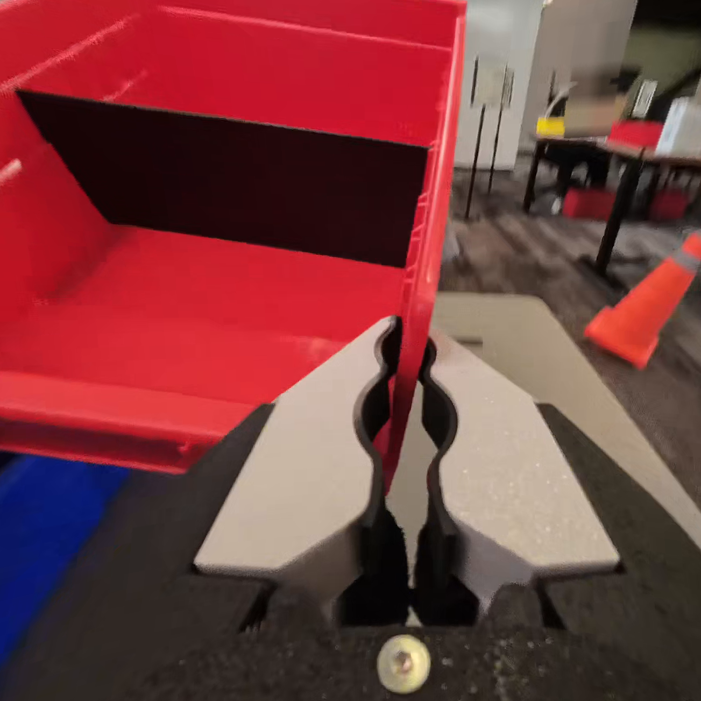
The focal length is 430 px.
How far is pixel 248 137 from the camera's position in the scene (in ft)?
0.700

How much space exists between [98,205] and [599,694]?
1.003 ft

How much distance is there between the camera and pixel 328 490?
7.6 centimetres

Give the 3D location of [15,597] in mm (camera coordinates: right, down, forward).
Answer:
(-182, 139, 267)

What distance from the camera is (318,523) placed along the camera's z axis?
0.070m

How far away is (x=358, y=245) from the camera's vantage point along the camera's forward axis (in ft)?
0.821

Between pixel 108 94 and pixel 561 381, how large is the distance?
0.486 metres

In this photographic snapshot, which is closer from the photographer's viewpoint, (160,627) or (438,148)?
(160,627)

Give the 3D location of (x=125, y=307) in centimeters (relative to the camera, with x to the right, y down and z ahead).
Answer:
(-11.0, -2.1, 24.1)

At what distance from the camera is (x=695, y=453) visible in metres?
1.269

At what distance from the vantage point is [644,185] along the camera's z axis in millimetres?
4308

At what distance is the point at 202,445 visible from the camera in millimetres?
135

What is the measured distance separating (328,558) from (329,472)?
0.016 meters

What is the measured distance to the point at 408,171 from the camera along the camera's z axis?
0.684 ft

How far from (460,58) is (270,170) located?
0.109 m
